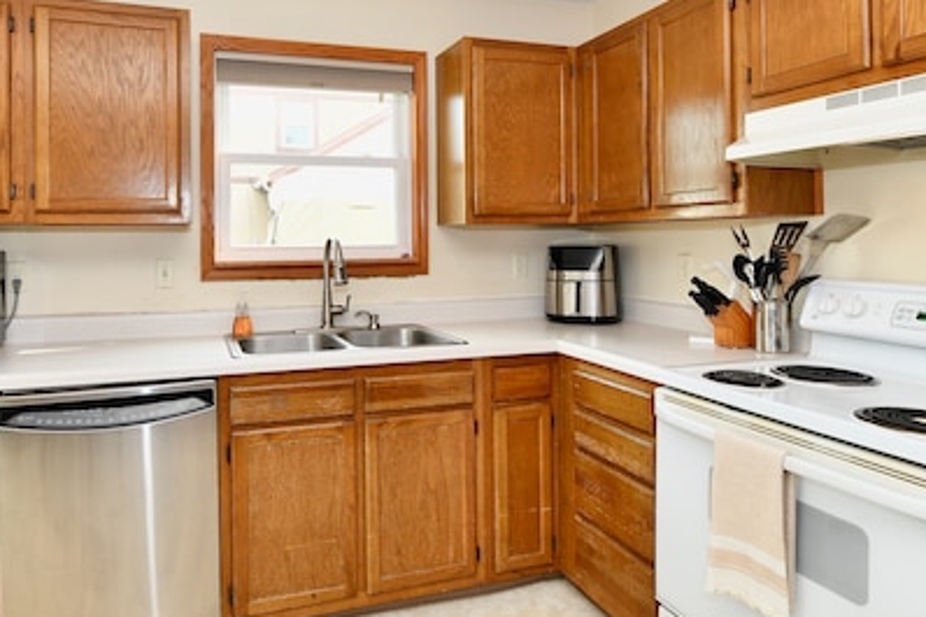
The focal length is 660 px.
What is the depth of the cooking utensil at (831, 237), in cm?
207.8
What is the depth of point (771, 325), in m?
2.186
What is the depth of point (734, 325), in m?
2.293
